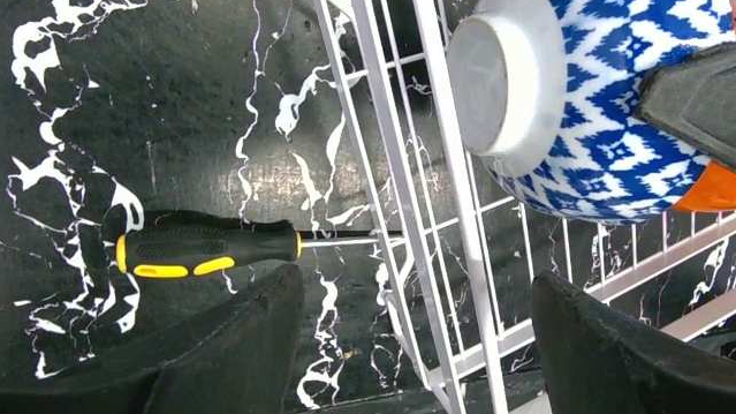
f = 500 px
> what is distance of the black-and-yellow screwdriver at [172, 250] to the camera
Report lengths in mm.
229
> Would the gripper still be short of the orange bowl at [721, 192] after advancing 40 millimeters in the direction it points?
Yes
> Does the orange bowl at [721, 192] lie left or right of the jaws?
right
> Figure out whether the black-and-yellow screwdriver at [172, 250] lies left or right of the hand.
left
